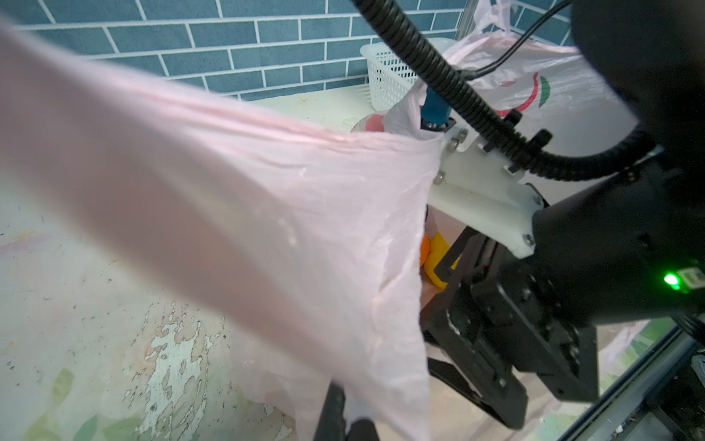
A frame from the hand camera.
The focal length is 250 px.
Prompt: Please report the distance between the lens and the point at (x=148, y=306). Give it in millimeters. Roughly is fine.
Response: About 282 millimeters.

Prompt: Please report the distance between the lens and the point at (x=49, y=28). Give it in millimeters. Roughly is fine.
Response: About 394 millimeters.

Prompt: Please report the distance between the lens and the point at (x=103, y=425). Give it in millimeters. Roughly is fine.
Response: About 217 millimeters.

Prompt: Please report the distance between the lens and the point at (x=238, y=397). Give it in millimeters. Roughly is fine.
Response: About 237 millimeters.

Prompt: Please report the distance between the lens and the point at (x=280, y=60). Give it in millimeters. Roughly is fine.
Response: About 569 millimeters.

Prompt: Please report the distance between the lens and the point at (x=352, y=22). Give it in millimeters. Roughly is fine.
Response: About 582 millimeters.

Prompt: Along the viewing direction, how far away is the point at (x=559, y=347) (millimeters)? Roughly is fine.
Response: About 98 millimeters.

